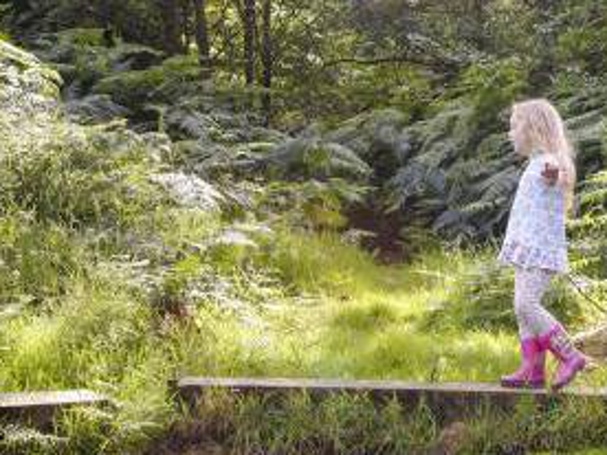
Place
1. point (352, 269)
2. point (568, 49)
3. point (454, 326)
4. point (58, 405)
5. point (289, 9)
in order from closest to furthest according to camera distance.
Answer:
1. point (58, 405)
2. point (454, 326)
3. point (352, 269)
4. point (568, 49)
5. point (289, 9)

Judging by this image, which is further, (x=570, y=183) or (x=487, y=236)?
(x=487, y=236)

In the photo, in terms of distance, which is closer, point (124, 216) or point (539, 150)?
point (539, 150)

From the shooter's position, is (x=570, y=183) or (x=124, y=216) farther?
(x=124, y=216)

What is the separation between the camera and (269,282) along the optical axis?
9.44 m

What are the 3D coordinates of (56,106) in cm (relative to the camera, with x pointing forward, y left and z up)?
(1160, 236, 116)

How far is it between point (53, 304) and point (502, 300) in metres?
2.99

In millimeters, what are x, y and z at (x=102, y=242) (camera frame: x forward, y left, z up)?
(8862, 1468, -113)

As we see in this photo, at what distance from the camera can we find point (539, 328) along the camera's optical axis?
19.7ft

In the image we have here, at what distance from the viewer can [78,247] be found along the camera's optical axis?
845 centimetres

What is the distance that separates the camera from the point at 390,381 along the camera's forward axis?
6238 millimetres

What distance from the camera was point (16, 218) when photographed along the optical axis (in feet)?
29.2

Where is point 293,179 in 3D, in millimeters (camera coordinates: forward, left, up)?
(12956, 105, 522)

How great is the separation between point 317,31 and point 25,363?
414 inches

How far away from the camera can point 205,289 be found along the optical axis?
8261mm

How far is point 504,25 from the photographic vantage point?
15.1m

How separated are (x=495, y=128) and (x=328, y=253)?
3.47 m

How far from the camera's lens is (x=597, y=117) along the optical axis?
11924mm

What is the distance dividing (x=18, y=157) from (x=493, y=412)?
17.1 feet

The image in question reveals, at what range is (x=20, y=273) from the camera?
317 inches

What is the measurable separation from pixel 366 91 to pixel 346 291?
7.14 metres

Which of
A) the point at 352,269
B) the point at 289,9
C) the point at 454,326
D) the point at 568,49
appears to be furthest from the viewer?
the point at 289,9

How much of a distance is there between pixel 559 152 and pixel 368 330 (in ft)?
8.30
